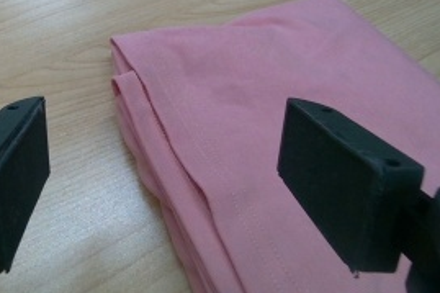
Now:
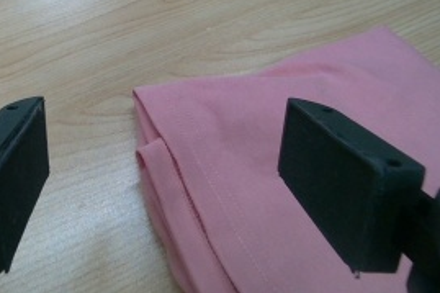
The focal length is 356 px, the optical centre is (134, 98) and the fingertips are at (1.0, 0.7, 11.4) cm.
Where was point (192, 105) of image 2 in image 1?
[161, 47]
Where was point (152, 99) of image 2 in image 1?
[127, 43]
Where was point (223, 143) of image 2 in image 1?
[187, 77]
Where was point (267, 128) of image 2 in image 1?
[224, 64]
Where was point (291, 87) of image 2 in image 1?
[246, 33]
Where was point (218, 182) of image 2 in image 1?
[182, 106]
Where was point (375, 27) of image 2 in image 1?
out of view
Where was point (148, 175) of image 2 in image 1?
[121, 99]
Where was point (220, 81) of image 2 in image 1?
[185, 29]
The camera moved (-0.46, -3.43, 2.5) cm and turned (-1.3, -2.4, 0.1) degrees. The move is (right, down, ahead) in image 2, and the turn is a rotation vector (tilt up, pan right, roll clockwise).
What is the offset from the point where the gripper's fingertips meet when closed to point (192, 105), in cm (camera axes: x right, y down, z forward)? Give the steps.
Match in image 1: (161, 47)
Lens distortion: small
Corrected for the turn = (161, 47) rotated by (1.3, 2.4, -0.1) degrees = (176, 38)
Shift in y = 38 - 105 = -67 px
Pixels from centre = 38 - 98 = -60 px
Depth = (focal length · move down - pixels from centre · move ahead) / shift = (356 · (-3.43) - (-60) · 2.5) / (-67) = (-1221.08 - (-150)) / (-67) = -1071.08 / (-67) = 16.0 cm
Right of the camera = (x - centre x) · depth / focal length = (192 - 134) · 16.0 / 356 = 2.6 cm
Down from the camera = (y - centre y) · depth / focal length = (105 - 98) · 16.0 / 356 = 0.3 cm
Offset = (right, down, depth) - fingertips = (2.6, 0.3, 16.0) - (1.0, 0.7, 11.4) = (1.6, -0.4, 4.6) cm
Between the fingers? no
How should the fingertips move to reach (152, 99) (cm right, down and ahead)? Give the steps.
Match in image 1: (127, 43)
Lens distortion: small
Corrected for the turn = (127, 43) rotated by (1.3, 2.4, -0.1) degrees = (142, 35)
Shift in y = 35 - 99 = -64 px
Pixels from centre = 35 - 98 = -63 px
Depth = (focal length · move down - pixels from centre · move ahead) / shift = (356 · (-3.43) - (-63) · 2.5) / (-64) = (-1221.08 - (-157.5)) / (-64) = -1063.58 / (-64) = 16.6 cm
Right of the camera = (x - centre x) · depth / focal length = (152 - 134) · 16.6 / 356 = 0.8 cm
Down from the camera = (y - centre y) · depth / focal length = (99 - 98) · 16.6 / 356 = 0.0 cm
Offset = (right, down, depth) - fingertips = (0.8, 0.0, 16.6) - (1.0, 0.7, 11.4) = (-0.2, -0.7, 5.2) cm
Between the fingers? no
